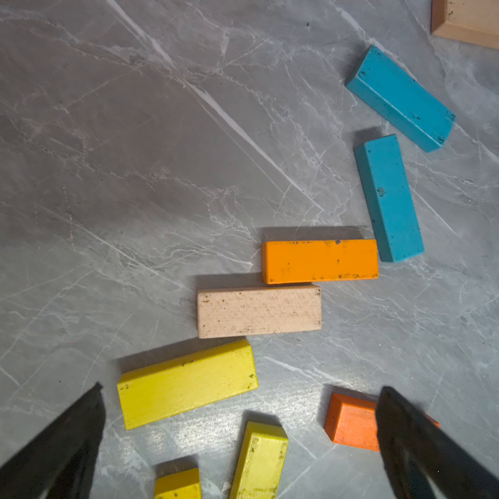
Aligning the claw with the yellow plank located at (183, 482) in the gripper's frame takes 3.9 cm to the left and 12.7 cm down.
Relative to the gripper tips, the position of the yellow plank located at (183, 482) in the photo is lower.
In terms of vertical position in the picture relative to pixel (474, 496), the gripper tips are further up.
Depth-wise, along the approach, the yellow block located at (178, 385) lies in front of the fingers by 6.1 cm.
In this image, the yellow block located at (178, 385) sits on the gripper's left.
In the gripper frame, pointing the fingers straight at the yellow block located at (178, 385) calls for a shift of 4.2 cm to the left and 6.9 cm down.
